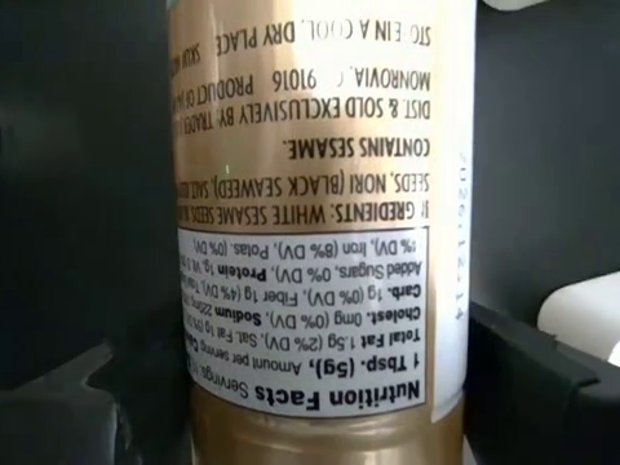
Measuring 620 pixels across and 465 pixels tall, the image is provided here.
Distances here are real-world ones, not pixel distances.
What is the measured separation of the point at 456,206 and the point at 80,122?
287mm

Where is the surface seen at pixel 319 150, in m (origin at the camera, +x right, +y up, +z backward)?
(0.001, 0.012, -0.062)

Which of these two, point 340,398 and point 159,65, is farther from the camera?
point 159,65

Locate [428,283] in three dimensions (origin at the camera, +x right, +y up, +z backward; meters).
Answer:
(0.019, -0.008, -0.069)

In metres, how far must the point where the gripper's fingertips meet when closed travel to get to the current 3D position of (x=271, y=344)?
0.05

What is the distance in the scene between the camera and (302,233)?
63mm

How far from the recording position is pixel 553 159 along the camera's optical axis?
0.29 meters

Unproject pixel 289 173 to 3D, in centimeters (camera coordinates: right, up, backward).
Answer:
(-0.3, 0.9, -6.2)

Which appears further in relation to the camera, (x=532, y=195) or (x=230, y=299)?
(x=532, y=195)

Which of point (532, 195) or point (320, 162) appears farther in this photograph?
point (532, 195)

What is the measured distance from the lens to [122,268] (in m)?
0.30

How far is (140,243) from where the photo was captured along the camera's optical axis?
294 millimetres

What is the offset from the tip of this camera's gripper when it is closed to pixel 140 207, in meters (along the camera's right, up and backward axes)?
(-0.123, 0.037, -0.181)

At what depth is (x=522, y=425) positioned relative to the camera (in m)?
0.07

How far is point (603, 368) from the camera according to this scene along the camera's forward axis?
69 millimetres

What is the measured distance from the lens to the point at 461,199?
74 mm

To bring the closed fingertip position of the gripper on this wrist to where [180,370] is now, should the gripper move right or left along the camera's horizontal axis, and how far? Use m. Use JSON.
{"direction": "left", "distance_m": 0.030}

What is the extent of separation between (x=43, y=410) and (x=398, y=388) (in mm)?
49

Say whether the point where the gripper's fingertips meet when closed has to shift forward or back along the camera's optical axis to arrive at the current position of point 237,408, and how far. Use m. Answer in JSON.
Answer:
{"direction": "back", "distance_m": 0.041}

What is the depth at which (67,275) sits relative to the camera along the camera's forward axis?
298 mm

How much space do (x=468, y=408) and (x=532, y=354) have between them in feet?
0.08

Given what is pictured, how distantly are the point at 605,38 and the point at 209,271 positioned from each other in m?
0.32

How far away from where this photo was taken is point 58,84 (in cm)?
27.6

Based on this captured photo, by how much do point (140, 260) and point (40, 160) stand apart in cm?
9.9

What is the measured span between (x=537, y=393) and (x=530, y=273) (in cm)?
25.6
